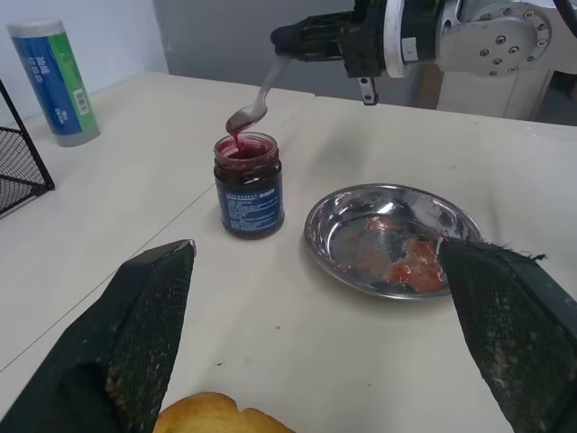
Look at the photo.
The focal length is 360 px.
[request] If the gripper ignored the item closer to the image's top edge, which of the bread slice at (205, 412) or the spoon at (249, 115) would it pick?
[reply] The bread slice
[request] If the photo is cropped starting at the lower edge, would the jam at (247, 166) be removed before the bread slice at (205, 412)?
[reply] No
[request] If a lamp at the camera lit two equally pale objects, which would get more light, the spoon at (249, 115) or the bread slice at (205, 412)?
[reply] The bread slice
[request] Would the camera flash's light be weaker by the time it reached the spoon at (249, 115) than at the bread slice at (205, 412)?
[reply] Yes
